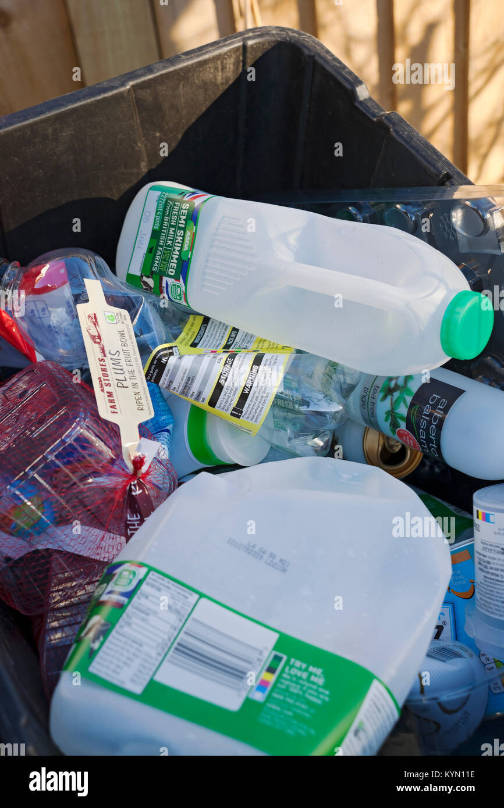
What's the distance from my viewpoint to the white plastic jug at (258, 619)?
360 millimeters
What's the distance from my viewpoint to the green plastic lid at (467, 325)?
442 millimeters
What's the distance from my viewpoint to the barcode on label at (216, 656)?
350 millimeters
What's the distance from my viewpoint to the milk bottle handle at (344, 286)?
475 millimeters
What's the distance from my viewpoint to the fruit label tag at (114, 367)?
445 millimeters
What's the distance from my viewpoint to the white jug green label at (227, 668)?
347 millimeters
